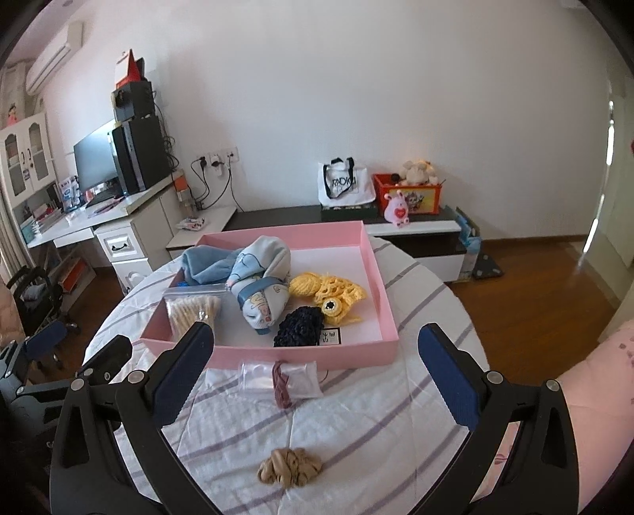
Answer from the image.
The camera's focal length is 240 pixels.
Operator: is the point at 432,287 further away than 10 centimetres from cam
Robot: yep
Operator: Determine whether the point at 234,53 is positioned farther from the camera than the point at 111,306.
Robot: nope
Operator: Depth reading at the point at 276,124, in cm? A rough figure will do.
Robot: approx. 118 centimetres
